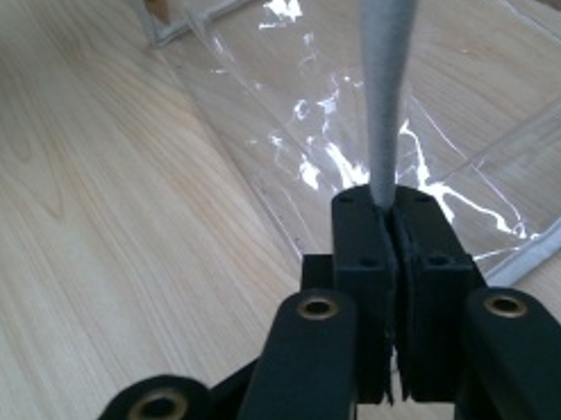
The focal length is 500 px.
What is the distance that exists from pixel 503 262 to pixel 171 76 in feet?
0.70

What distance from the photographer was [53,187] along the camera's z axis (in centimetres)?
26.9

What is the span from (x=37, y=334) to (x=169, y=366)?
0.06 metres

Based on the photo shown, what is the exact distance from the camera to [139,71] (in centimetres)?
30.8

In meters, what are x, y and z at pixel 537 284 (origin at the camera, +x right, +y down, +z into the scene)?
(0.107, 0.031, 0.195)

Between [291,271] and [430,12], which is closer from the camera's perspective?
[291,271]

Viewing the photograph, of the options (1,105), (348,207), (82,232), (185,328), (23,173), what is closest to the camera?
(348,207)

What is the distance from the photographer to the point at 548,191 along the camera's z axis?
8.54 inches

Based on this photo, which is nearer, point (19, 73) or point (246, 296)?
point (246, 296)

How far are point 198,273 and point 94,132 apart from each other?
11.6cm

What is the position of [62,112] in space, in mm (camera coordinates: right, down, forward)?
(-125, -57, 299)

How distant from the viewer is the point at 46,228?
0.26 meters

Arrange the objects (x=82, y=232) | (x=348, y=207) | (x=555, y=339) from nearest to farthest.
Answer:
(x=555, y=339), (x=348, y=207), (x=82, y=232)

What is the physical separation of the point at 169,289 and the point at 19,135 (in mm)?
145

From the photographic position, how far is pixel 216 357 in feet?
0.67

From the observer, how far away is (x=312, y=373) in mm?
59

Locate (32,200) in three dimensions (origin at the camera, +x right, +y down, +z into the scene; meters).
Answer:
(-0.125, -0.005, 0.266)

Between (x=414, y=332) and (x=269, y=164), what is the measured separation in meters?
0.18

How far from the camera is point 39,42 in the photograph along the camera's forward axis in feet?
1.11

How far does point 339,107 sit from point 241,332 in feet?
0.42

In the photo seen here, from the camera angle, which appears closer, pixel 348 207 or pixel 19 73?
pixel 348 207

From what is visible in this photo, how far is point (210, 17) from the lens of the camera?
1.066 feet

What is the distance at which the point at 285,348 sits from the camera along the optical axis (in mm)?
64
